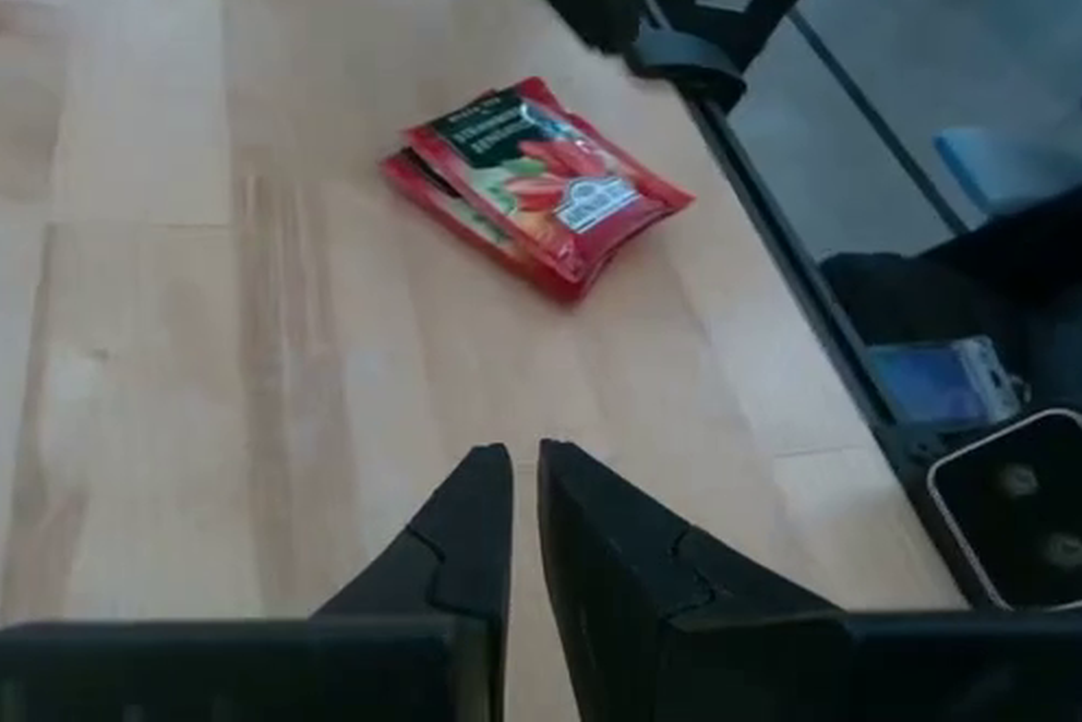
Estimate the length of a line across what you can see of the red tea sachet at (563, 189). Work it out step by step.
Physical size: about 7.2 cm
Edges: (460, 109), (627, 239)
Apparent size = sqrt((627 - 460)^2 + (239 - 109)^2) = 212 px
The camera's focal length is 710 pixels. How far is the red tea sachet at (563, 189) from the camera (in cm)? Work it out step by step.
Distance from the camera = focal length * physical size / apparent size = 710 * 7.2 / 212 = 24.1 cm
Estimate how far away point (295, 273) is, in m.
0.194
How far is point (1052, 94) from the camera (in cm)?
233.1
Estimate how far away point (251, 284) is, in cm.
18.8
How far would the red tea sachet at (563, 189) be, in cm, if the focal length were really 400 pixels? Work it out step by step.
Distance from the camera = focal length * physical size / apparent size = 400 * 7.2 / 212 = 13.6 cm
